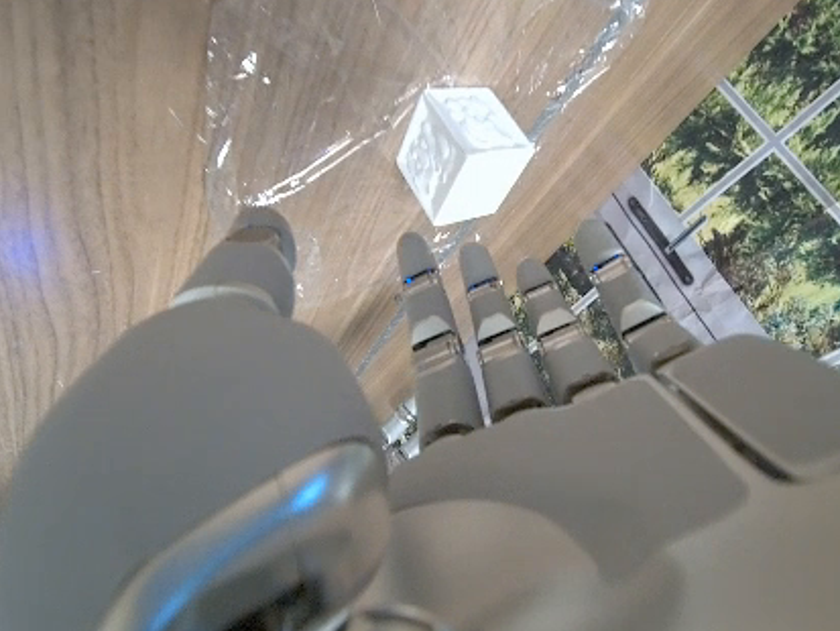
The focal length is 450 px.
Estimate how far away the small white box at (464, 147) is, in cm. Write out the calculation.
Actual size ≈ 7.3 cm
Endpoints: (411, 188), (508, 114)
Size in the image = sqrt((508 - 411)^2 + (188 - 114)^2) = 122 px
Distance = focal length * actual size / size in the image = 450 * 7.3 / 122 = 26.9 cm
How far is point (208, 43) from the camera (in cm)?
17.6
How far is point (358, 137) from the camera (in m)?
0.26
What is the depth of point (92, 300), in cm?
24.9
